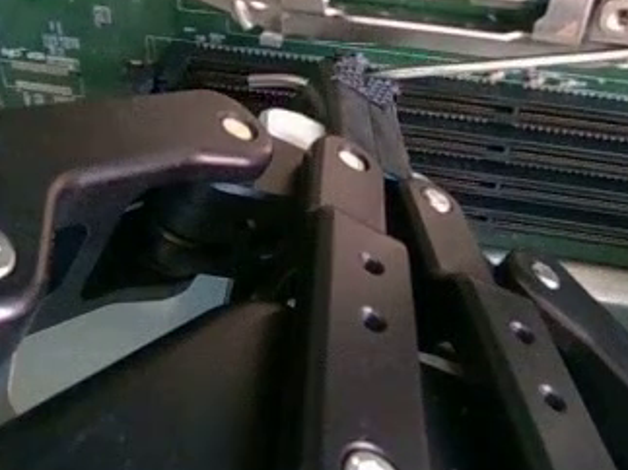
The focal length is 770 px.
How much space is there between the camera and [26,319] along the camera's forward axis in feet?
0.23

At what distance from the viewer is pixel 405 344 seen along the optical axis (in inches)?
3.33

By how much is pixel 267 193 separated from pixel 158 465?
0.05 m

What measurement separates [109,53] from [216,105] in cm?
7.1

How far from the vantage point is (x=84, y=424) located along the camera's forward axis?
67mm

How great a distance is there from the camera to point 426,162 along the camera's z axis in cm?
17.4

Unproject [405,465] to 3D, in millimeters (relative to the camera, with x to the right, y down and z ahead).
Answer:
(8, 20, 69)

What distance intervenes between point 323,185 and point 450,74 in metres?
0.06

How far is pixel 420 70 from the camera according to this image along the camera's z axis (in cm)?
15.9

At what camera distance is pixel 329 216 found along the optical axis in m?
0.10

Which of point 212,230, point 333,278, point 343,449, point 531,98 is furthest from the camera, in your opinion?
point 531,98

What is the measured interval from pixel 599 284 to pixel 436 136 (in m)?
0.06

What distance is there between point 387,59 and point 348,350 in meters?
0.10

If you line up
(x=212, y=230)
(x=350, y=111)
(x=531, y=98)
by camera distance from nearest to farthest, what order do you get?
(x=212, y=230) < (x=350, y=111) < (x=531, y=98)

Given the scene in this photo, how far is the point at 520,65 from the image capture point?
153 millimetres

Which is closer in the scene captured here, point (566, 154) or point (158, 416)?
point (158, 416)

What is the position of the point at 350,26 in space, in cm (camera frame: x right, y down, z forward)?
(0.8, -4.3, 15.4)

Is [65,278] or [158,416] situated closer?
[158,416]

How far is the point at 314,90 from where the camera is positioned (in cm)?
14.3

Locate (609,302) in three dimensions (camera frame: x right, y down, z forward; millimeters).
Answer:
(70, 16, 187)

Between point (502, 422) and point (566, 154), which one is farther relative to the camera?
point (566, 154)

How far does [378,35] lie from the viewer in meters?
0.15
